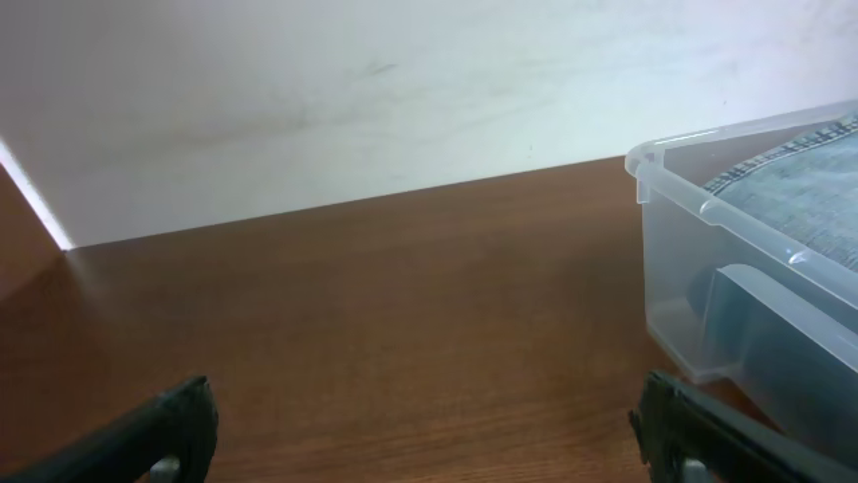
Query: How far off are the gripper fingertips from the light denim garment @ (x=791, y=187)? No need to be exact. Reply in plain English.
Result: The fingertips are 28 centimeters from the light denim garment.
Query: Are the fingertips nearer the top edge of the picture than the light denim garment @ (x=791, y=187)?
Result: No.
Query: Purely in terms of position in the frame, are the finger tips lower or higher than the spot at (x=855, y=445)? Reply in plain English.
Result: In the frame, the finger tips appear higher than the spot at (x=855, y=445).
